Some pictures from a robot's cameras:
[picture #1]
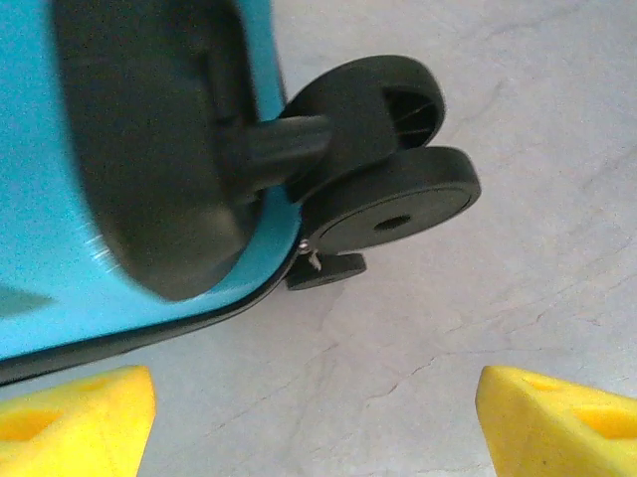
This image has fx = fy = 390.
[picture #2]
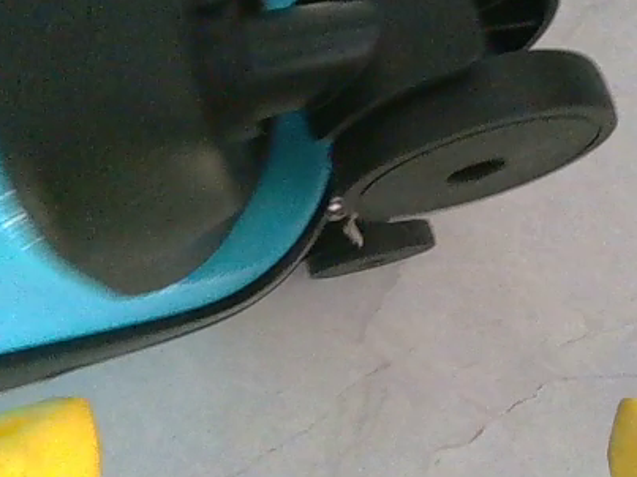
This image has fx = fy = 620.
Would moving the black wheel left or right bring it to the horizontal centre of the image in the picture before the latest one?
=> Left.
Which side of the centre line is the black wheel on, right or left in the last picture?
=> Right.
